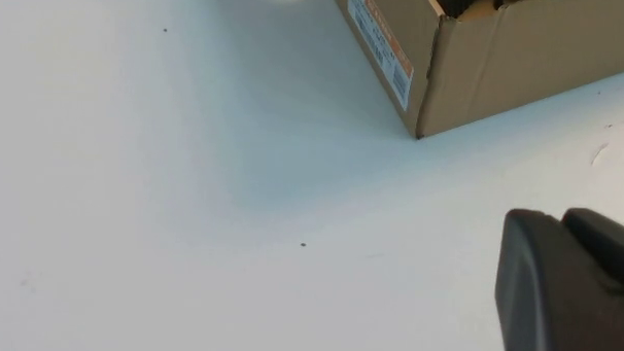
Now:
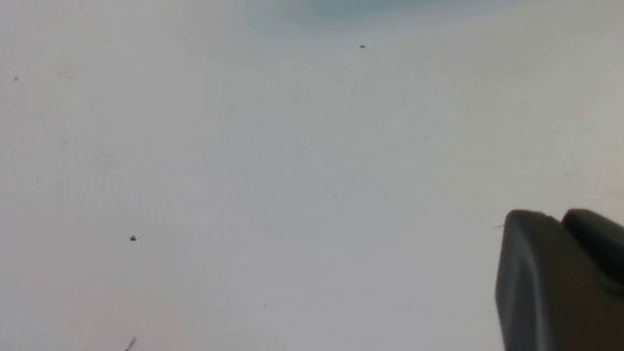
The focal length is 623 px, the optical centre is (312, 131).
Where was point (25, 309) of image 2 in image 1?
out of view
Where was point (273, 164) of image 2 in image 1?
out of view
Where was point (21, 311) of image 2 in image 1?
out of view
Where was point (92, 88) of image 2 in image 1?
[55, 303]
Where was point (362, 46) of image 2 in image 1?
[302, 243]
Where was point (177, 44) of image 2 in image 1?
[130, 240]
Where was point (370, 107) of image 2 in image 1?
[312, 327]
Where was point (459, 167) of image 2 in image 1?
out of view
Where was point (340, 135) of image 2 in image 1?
out of view
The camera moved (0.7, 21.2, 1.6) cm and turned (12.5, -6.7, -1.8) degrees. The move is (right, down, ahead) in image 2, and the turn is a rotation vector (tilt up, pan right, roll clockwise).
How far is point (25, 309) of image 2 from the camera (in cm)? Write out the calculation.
Same point in image 1: out of view, so can't triangulate
Estimated depth ≈ 25.6 cm
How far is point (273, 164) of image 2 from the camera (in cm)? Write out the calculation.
Same point in image 1: out of view, so can't triangulate
Estimated depth ≈ 30.3 cm
